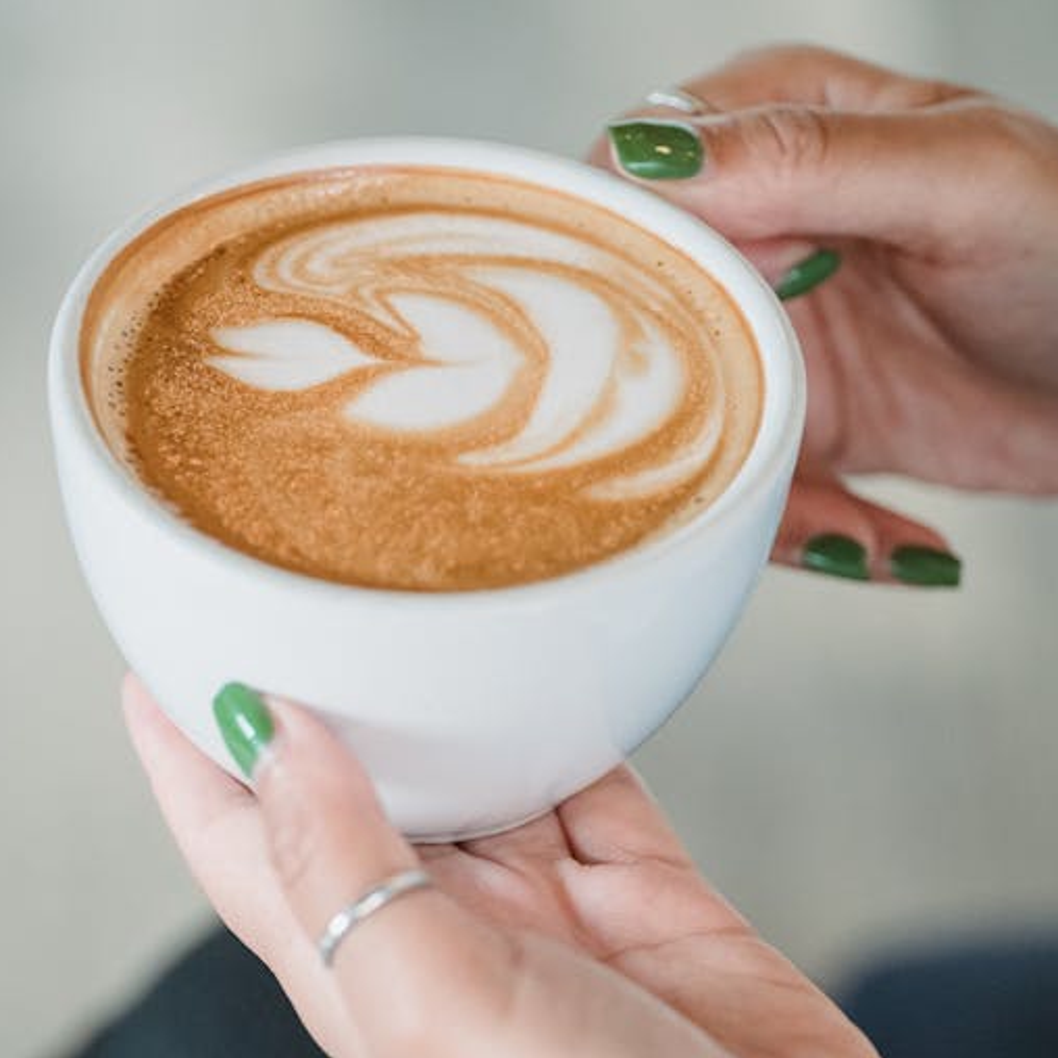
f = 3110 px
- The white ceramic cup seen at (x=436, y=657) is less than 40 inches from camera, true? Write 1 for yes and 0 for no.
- 1
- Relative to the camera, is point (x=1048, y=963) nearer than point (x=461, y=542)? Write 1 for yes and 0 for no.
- 0
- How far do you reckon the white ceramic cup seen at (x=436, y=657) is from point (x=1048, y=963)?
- 8.9 inches
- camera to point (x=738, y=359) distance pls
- 20.2 inches
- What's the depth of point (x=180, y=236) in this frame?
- 20.8 inches
